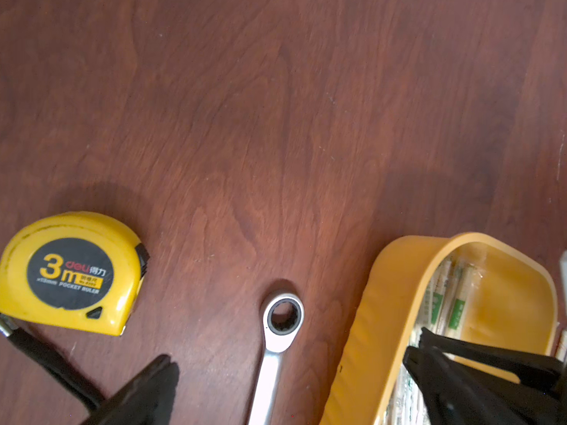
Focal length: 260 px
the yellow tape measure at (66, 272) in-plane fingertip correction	11.5 centimetres left; 0.7 centimetres up
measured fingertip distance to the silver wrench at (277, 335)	9.6 centimetres
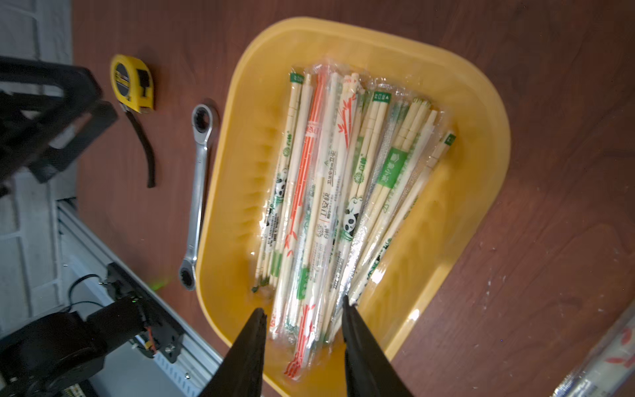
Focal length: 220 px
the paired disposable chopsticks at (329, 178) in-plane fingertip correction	1.5 centimetres right; 2.1 centimetres up
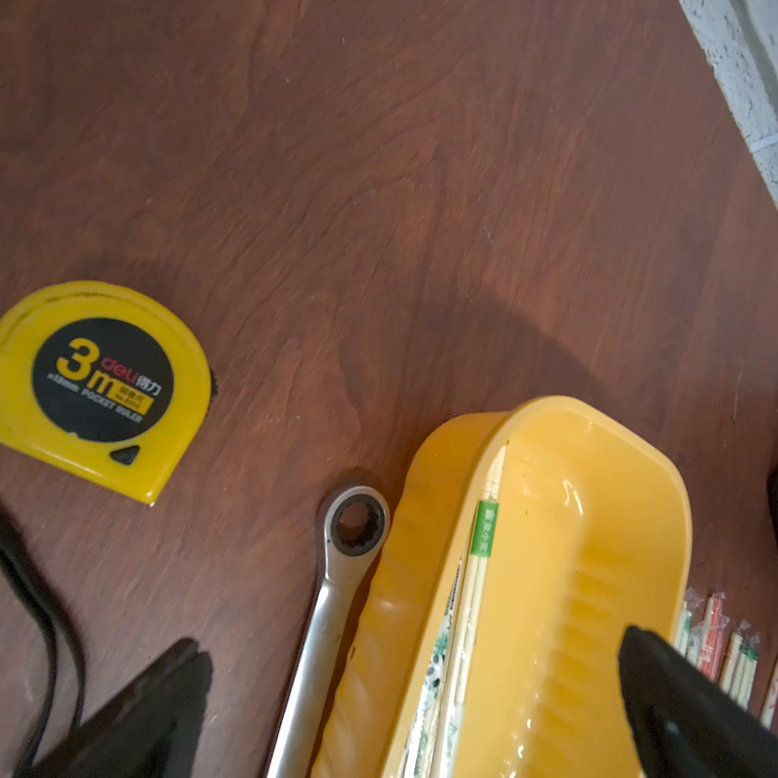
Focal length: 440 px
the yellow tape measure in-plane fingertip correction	10.0 centimetres left; 3.2 centimetres up
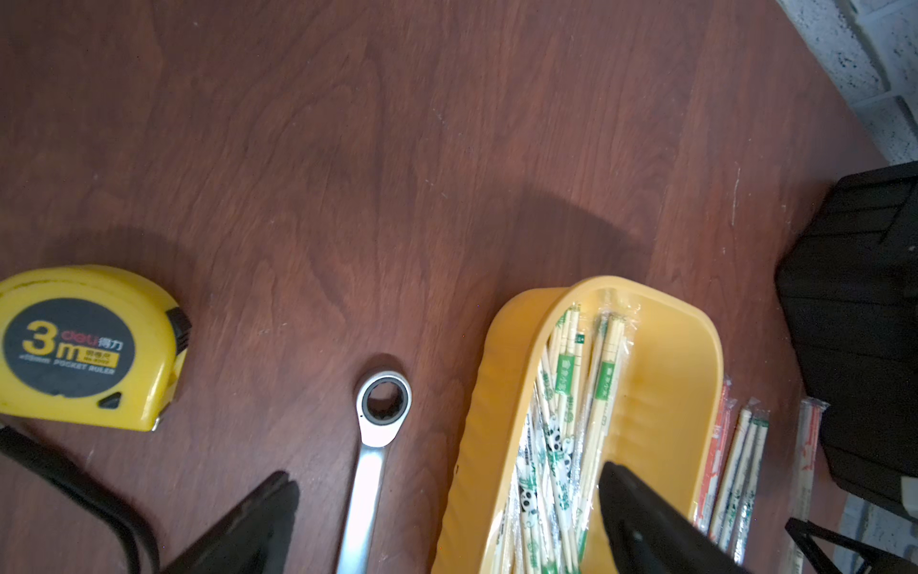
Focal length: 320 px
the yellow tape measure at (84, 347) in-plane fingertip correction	13.3 centimetres left; 1.9 centimetres up
